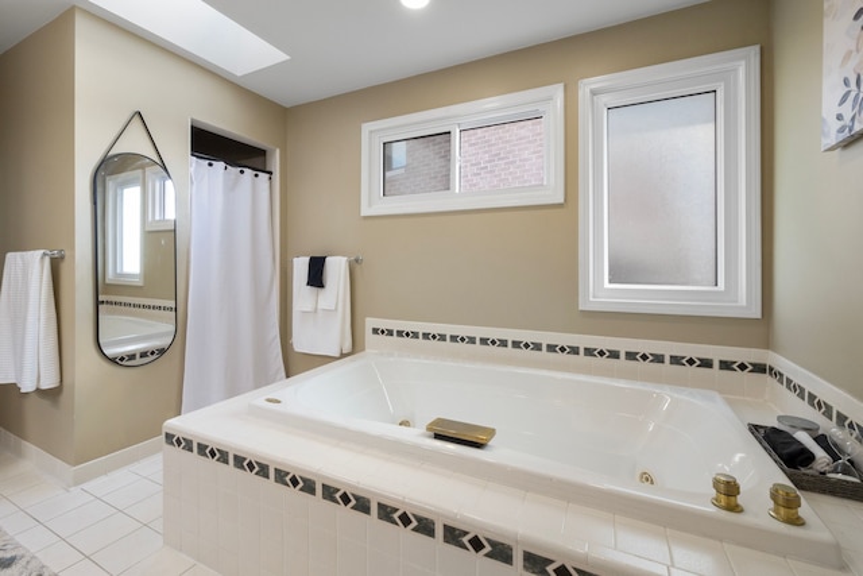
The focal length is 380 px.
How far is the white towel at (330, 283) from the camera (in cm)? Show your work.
Edge pixels: (332, 256), (327, 310)
Actual size: about 38.6 cm
Size in pixels = sqrt((332 - 327)^2 + (310 - 256)^2) = 54 px
Distance from the camera = focal length * actual size / size in pixels = 380 * 38.6 / 54 = 271.6 cm
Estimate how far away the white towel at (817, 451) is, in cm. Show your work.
Edge pixels: (802, 430), (826, 471)
Actual size: about 13.7 cm
Size in pixels = sqrt((826 - 802)^2 + (471 - 430)^2) = 48 px
Distance from the camera = focal length * actual size / size in pixels = 380 * 13.7 / 48 = 108.5 cm
